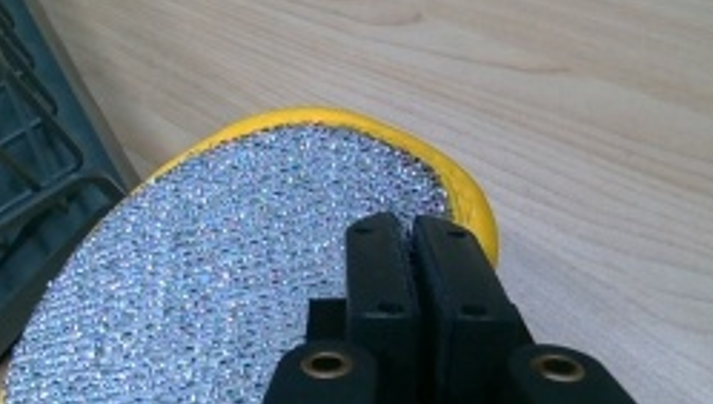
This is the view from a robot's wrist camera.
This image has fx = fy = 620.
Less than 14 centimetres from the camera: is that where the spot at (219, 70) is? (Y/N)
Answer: N.
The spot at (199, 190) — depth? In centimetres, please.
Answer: 14.9 centimetres.
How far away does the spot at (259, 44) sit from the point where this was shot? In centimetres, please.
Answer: 27.2 centimetres.
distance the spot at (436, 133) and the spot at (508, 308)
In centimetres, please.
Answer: 15.6 centimetres.
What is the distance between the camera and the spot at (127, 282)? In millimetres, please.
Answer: 133 millimetres.
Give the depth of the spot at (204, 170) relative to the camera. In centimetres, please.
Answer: 15.4 centimetres.
